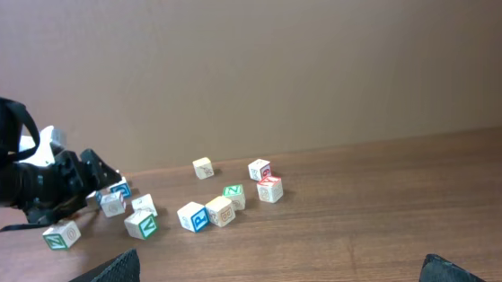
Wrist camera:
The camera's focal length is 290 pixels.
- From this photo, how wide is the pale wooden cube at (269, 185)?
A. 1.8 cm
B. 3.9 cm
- B. 3.9 cm
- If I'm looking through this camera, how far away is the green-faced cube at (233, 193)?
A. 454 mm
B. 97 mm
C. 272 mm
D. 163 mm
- A. 454 mm
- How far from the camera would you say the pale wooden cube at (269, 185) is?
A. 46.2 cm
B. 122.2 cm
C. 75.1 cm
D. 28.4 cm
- A. 46.2 cm
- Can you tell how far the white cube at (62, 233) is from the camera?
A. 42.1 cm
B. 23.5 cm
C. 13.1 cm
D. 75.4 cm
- A. 42.1 cm
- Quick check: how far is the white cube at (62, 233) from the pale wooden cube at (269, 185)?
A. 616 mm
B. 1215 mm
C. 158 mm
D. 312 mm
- D. 312 mm
